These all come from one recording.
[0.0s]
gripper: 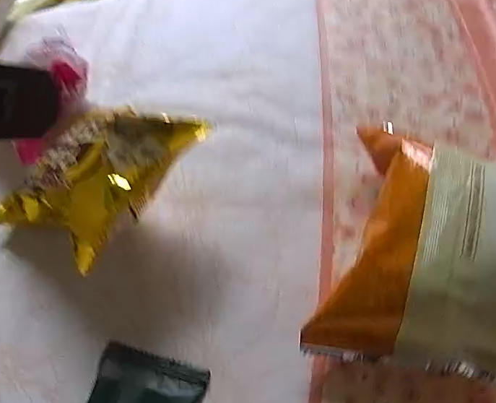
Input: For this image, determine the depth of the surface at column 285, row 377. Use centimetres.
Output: 18.0 centimetres
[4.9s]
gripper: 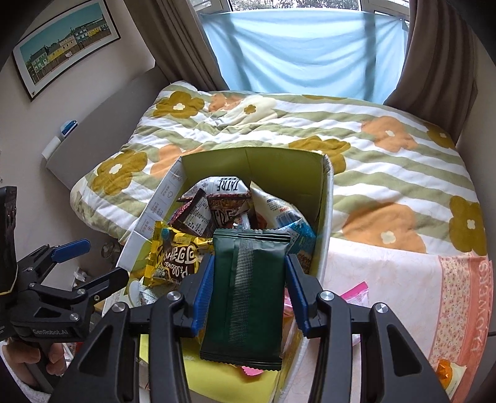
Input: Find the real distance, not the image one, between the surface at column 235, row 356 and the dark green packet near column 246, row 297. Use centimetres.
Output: 4.0 centimetres
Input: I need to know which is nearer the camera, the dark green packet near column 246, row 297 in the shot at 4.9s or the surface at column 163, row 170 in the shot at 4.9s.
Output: The dark green packet near column 246, row 297 in the shot at 4.9s
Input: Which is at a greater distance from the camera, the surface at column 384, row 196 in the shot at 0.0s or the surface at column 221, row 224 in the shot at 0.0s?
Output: The surface at column 221, row 224 in the shot at 0.0s
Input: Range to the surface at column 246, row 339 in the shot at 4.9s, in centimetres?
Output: 9.6 centimetres
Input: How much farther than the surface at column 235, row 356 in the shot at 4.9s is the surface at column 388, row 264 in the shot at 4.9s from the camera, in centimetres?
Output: 15.0 centimetres
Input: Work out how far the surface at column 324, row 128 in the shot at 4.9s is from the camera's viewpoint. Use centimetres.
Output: 70.5 centimetres
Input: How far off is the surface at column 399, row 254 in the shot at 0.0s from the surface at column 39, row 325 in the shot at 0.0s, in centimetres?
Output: 17.4 centimetres
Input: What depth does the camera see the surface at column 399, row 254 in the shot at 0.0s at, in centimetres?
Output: 15.6 centimetres
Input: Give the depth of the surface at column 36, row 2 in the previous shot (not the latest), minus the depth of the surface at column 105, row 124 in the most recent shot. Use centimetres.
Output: -11.1 centimetres
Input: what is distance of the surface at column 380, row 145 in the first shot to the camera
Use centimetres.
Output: 19.6 centimetres
